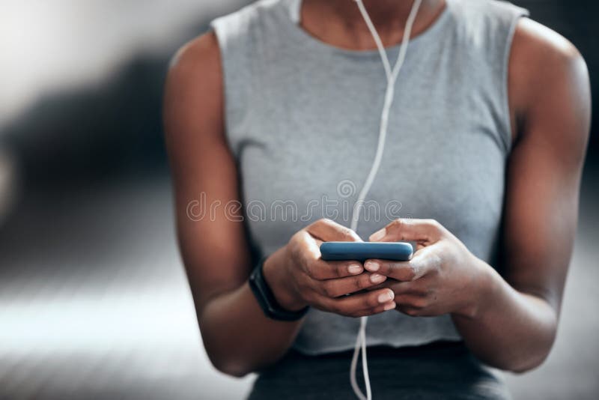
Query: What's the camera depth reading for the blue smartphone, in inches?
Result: Maybe 38.5 inches.
